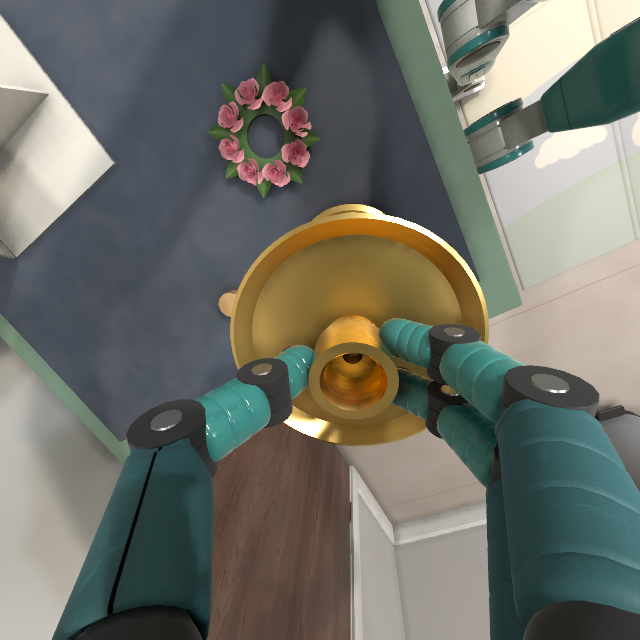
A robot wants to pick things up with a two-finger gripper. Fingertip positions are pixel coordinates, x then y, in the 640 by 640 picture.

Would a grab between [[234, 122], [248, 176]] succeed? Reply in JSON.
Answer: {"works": false, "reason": "too_narrow"}

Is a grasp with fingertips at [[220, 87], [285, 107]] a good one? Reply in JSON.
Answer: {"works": false, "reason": "finger_hits_object"}

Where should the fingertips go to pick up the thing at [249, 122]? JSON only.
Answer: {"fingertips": [[241, 56], [262, 135]]}

